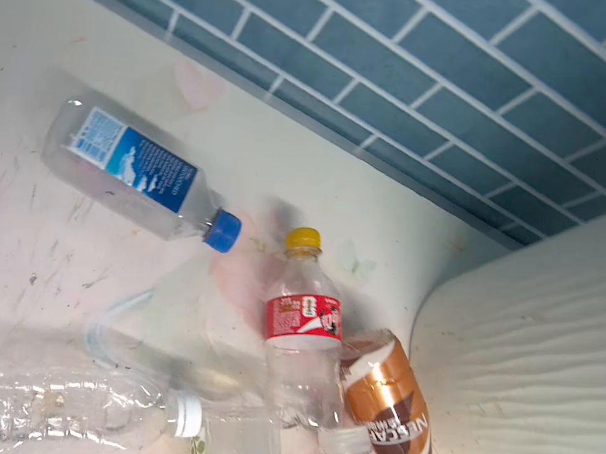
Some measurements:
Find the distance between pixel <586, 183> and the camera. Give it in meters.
0.559 meters
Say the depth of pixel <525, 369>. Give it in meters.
0.370 meters
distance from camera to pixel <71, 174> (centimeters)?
30.8 centimeters
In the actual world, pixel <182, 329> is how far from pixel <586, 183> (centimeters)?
45.1 centimeters
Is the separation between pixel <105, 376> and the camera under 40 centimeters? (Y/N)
Y
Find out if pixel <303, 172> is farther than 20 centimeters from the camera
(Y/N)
Y
